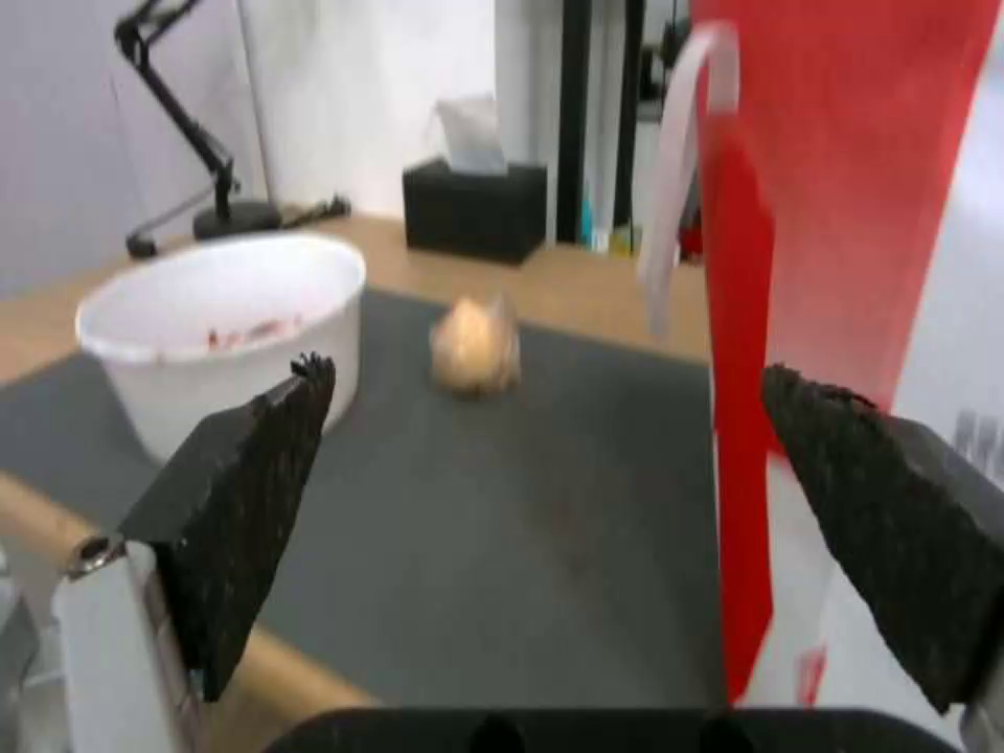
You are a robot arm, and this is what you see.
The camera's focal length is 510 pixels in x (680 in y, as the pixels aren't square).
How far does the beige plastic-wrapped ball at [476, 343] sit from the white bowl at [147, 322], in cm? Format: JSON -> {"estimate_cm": 30.6}
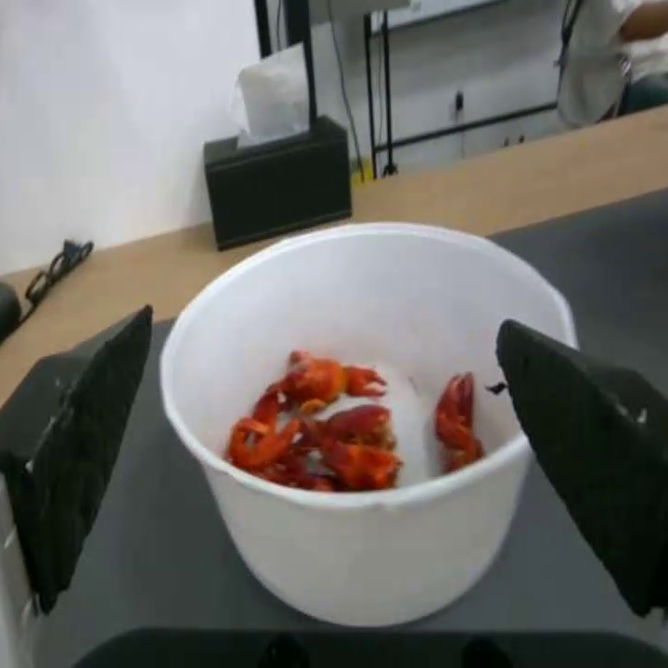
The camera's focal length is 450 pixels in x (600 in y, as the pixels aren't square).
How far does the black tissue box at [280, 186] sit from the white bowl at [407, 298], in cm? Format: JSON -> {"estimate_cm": 33.1}
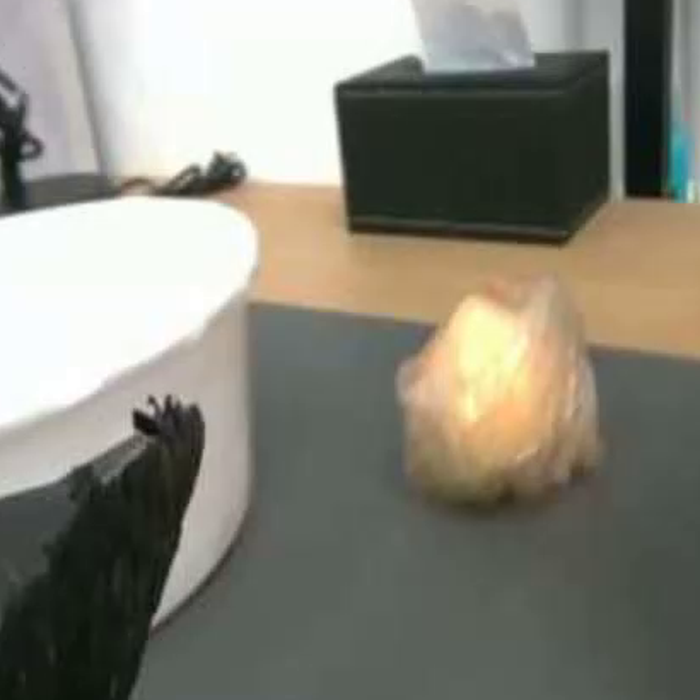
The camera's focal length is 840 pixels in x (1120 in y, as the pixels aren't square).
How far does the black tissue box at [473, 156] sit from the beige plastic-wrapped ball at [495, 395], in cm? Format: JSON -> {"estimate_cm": 34.1}
